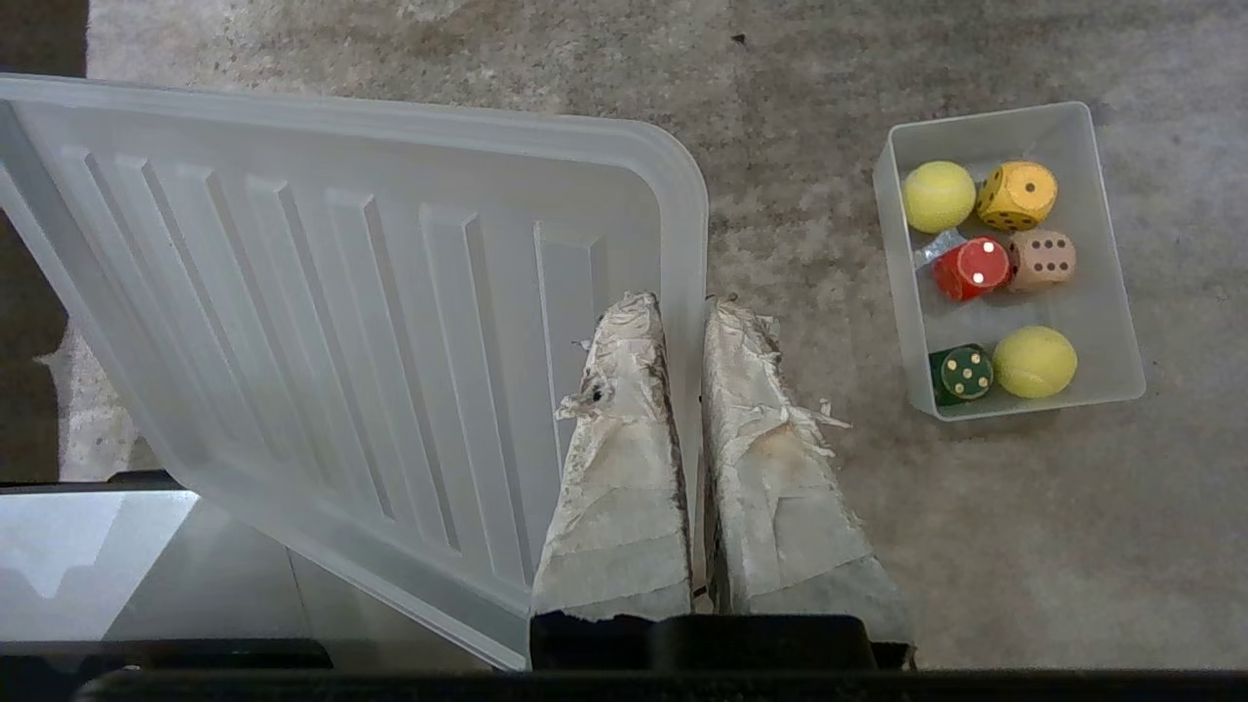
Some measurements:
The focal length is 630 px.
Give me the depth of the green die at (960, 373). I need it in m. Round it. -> ~0.57 meters
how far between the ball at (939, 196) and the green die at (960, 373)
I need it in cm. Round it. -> ~16 centimeters
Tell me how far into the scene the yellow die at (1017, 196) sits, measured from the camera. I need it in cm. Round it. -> ~57 centimeters
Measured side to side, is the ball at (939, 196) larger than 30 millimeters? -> Yep
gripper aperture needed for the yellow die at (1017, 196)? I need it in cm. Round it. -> ~6 centimeters
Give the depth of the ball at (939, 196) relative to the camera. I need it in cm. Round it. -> ~57 centimeters
